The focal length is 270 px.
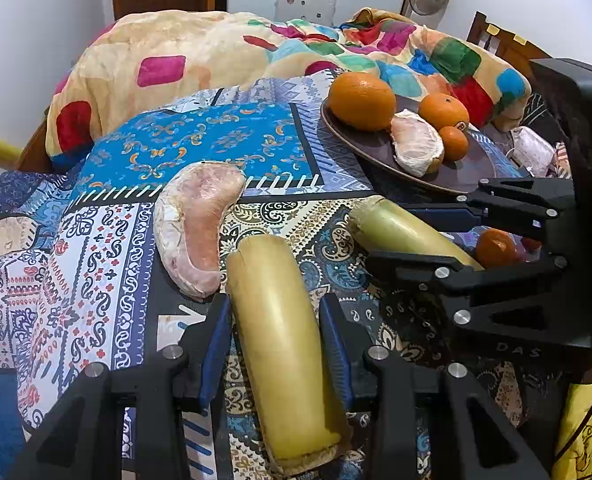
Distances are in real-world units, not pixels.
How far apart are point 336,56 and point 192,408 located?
67.5cm

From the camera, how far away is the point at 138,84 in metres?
0.376

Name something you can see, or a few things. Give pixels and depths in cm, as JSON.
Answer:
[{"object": "patterned bedspread", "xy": [209, 137], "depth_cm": 22.2}]

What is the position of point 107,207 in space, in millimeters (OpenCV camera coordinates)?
(-139, -24, 166)

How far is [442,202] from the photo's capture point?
0.210 m

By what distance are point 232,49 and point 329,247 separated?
479 millimetres

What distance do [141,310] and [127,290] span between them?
0.054 feet

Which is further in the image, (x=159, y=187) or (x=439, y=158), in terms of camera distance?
(x=439, y=158)

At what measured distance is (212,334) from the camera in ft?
0.289

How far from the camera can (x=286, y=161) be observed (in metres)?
0.214

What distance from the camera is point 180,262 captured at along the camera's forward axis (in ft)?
0.429

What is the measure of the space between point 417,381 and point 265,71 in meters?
0.494

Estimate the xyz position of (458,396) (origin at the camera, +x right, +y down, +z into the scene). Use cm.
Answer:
(4.7, 4.4, 5.7)

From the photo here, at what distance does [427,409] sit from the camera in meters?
0.066

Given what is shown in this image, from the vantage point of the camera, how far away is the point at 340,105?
8.80 inches

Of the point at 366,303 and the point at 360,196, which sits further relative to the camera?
the point at 360,196

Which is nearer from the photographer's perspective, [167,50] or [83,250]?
[83,250]

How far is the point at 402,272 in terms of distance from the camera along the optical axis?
131 mm
